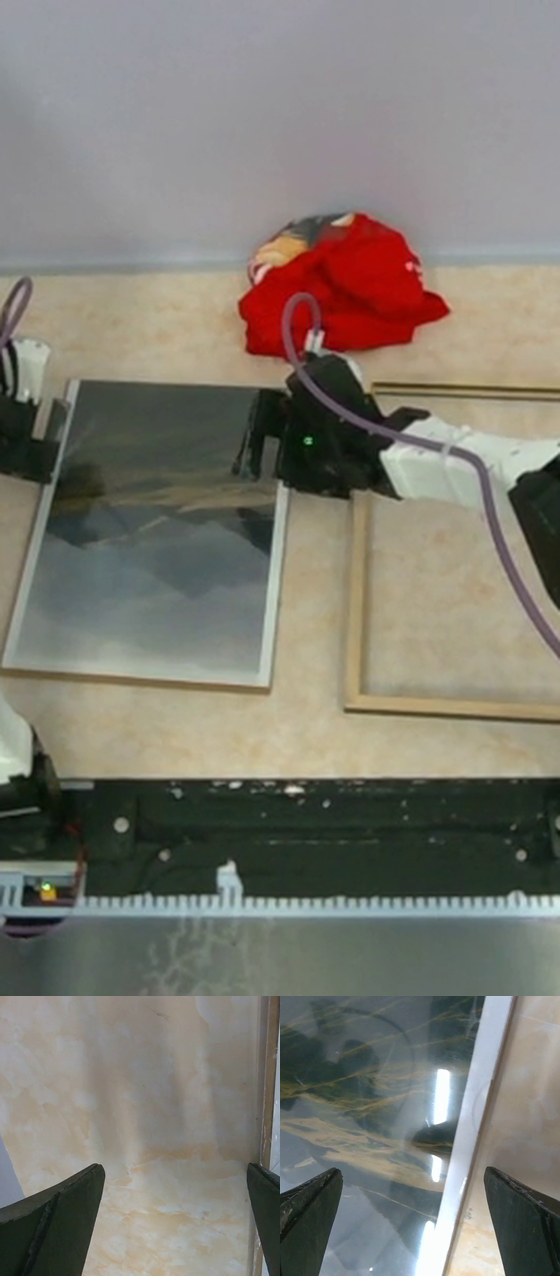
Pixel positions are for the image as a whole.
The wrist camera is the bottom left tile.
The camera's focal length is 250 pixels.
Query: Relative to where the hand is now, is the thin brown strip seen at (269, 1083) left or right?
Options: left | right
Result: right
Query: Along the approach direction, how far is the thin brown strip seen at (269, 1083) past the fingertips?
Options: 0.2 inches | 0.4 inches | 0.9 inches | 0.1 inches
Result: 0.9 inches
